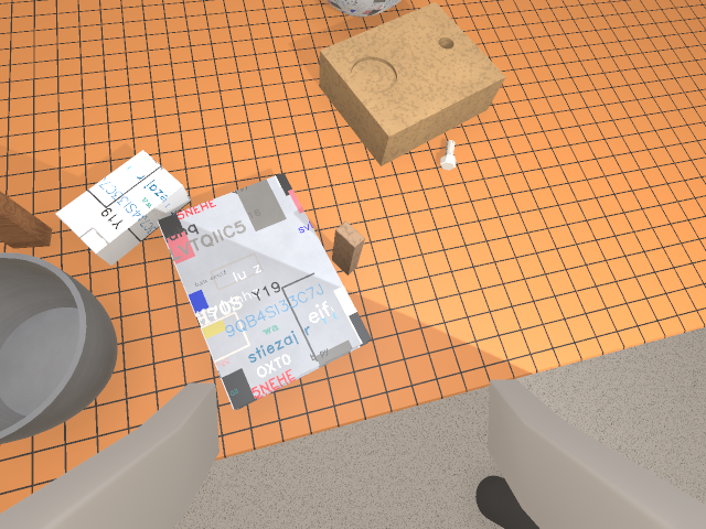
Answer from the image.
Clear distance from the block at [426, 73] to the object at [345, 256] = 117 mm
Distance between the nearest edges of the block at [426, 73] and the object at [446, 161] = 16 mm
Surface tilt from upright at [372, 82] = 90°
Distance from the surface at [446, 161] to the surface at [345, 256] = 175 mm
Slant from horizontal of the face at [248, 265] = 0°
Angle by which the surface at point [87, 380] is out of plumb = 4°
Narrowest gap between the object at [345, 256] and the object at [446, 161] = 158 mm
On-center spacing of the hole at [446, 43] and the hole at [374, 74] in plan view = 101 mm
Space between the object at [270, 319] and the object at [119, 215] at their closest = 5 mm
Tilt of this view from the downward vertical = 21°
